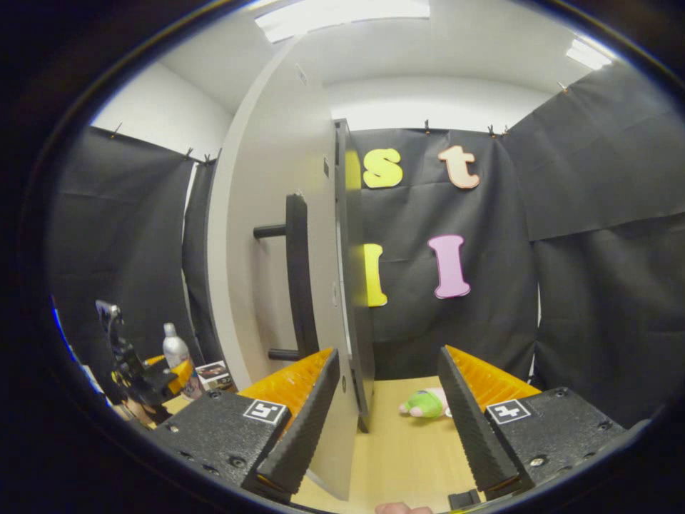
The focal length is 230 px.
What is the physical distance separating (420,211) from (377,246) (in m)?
0.25

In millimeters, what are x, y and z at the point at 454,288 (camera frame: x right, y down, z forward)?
(428, 137, 793)

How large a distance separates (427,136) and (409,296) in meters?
0.86

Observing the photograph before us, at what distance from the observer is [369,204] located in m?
0.93

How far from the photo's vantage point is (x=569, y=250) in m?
0.52

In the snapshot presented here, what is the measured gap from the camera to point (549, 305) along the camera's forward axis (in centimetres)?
61.4

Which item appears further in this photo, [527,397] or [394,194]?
[394,194]

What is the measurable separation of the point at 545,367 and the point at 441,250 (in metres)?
0.78

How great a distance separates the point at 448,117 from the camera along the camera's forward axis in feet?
2.95

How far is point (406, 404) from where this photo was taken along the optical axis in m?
0.49

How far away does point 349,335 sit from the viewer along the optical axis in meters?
0.42

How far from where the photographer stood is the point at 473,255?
2.595ft

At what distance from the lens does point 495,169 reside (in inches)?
31.28

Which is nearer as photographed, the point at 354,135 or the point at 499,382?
the point at 499,382

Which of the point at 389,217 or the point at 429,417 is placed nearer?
the point at 429,417

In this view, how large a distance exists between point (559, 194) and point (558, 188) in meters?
0.03

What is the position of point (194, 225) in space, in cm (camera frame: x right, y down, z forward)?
(-80.6, -18.7, 102.5)

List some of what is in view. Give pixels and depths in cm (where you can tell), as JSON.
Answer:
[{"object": "long dark bar handle", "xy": [296, 275]}, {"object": "green-and-pink plush toy", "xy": [427, 404], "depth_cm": 42.6}, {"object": "silver bottle", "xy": [175, 349]}, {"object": "open door", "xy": [263, 236]}, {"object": "tabletop", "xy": [400, 457]}]
